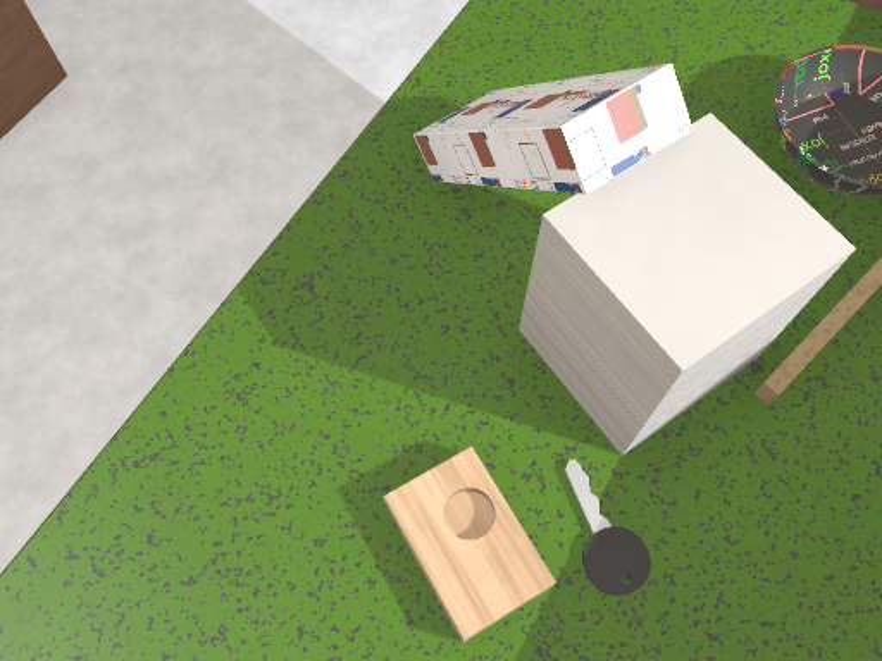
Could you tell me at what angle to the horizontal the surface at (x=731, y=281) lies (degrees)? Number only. 0
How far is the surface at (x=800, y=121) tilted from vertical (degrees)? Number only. 90
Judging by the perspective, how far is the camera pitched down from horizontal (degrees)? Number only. 64
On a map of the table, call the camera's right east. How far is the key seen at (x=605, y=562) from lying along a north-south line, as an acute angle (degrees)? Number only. 30
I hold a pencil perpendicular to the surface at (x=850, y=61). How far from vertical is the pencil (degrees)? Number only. 69
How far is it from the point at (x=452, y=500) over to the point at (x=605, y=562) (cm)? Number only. 6.7
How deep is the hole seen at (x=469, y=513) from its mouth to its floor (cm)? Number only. 0.6
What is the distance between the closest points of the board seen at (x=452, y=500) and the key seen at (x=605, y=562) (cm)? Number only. 1.5
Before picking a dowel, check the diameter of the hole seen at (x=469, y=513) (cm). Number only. 2.1
